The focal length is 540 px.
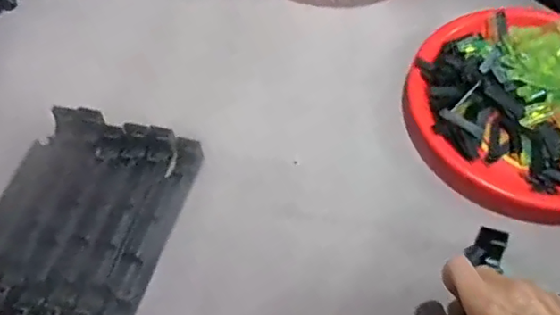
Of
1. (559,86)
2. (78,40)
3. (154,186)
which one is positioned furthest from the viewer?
(78,40)

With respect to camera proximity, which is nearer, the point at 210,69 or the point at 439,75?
the point at 439,75

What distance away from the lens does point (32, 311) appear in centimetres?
44.8

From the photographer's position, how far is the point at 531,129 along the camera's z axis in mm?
543

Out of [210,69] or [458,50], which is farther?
[210,69]

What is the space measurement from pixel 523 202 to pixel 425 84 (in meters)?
0.16

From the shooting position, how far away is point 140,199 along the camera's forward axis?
0.51 m

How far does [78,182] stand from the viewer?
1.683 feet

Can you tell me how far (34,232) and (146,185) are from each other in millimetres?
103

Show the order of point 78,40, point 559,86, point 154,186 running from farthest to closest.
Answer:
point 78,40 → point 559,86 → point 154,186

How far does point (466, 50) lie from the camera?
0.60 meters

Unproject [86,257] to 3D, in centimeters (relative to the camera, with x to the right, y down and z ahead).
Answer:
(-16.5, 8.6, 46.8)

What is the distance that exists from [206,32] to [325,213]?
0.30m

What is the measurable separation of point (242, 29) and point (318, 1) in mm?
106

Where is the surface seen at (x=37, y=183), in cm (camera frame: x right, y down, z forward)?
(-22.4, 2.5, 51.5)

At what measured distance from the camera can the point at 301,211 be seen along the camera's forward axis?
532 millimetres

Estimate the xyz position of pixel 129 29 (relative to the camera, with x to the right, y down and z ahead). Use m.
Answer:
(-0.186, -0.159, 0.688)

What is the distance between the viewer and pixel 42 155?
0.53 m

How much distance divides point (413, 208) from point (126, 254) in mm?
269

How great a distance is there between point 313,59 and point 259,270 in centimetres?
28.2

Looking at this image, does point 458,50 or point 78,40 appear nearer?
point 458,50

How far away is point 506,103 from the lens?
0.56m

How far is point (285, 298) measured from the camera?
19.67 inches
